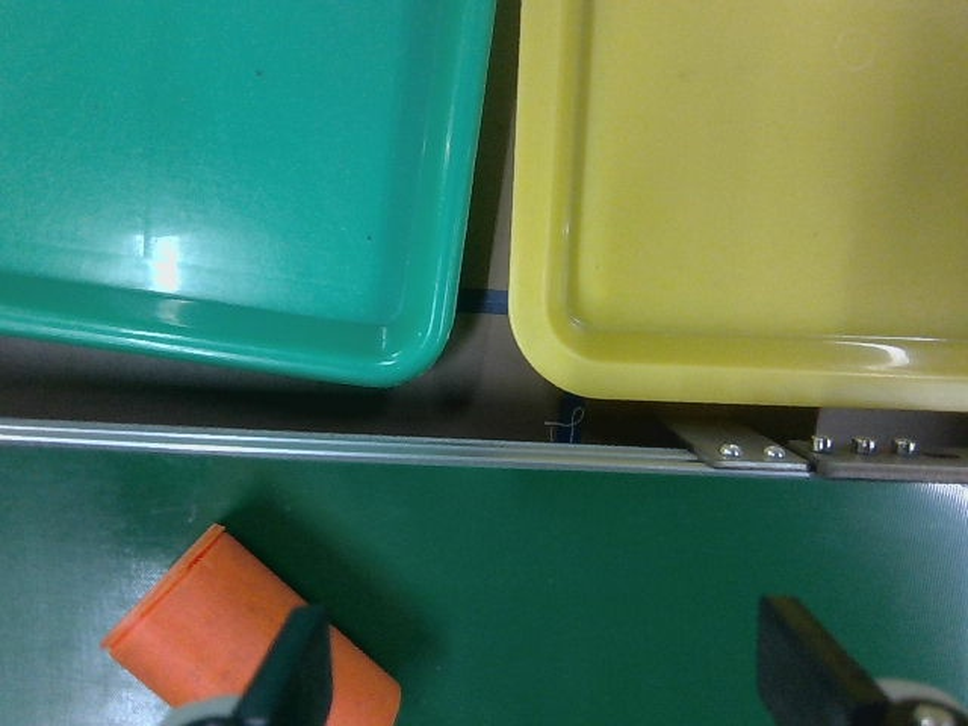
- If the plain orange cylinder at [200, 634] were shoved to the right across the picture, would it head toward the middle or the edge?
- the middle
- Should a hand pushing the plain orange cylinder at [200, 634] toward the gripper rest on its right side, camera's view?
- no
